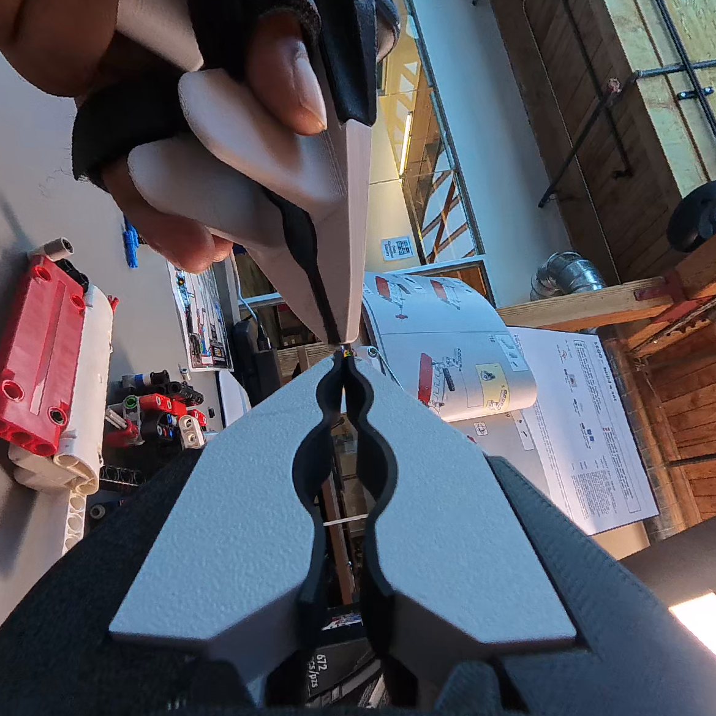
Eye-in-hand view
> How far would I have to move to get from the surface at column 585, row 520 to the surface at column 550, row 84 in a straight line, in m? Leave out the unit.
5.403
> Where along the depth axis is the open instruction booklet at column 448, row 345, counting from the camera, in m? Leave out the unit.
0.575
> Give the depth of the surface at column 565, row 483 relative to the camera. Measure in m. Leave out the unit.
0.614
> Which one is less deep in the scene, the surface at column 157, row 271 or the surface at column 550, row 84?
surface at column 157, row 271
> camera to the surface at column 650, row 12 distance pls
Measure in m. Leave out the unit.
3.691
> Please report the distance between the lens and the surface at column 321, row 135. Measure in m. Leave out the unit.
0.150
> which one is more distant the surface at column 425, row 240 or the surface at column 585, row 520
surface at column 425, row 240
> Could you work out the distance between the surface at column 650, row 12 and the open instruction booklet at column 448, row 345, in m? Leave out the unit.
4.331
